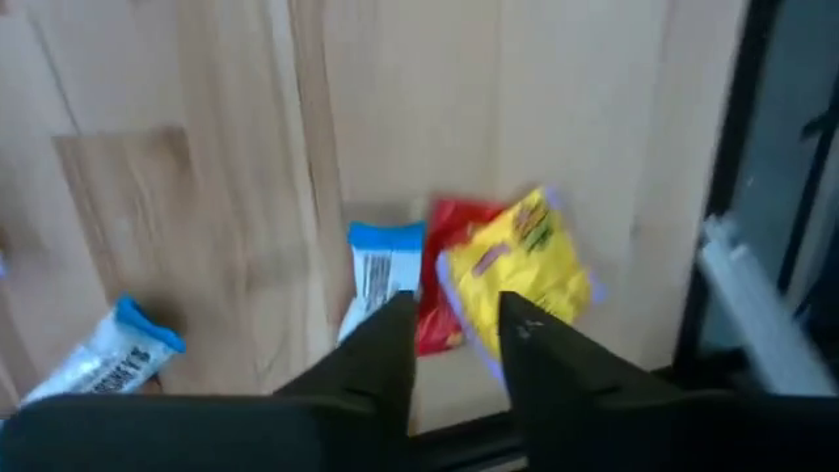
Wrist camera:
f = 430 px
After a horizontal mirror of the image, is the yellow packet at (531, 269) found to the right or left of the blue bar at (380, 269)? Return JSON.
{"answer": "left"}
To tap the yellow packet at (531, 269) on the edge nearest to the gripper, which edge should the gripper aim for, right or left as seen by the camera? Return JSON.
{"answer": "left"}
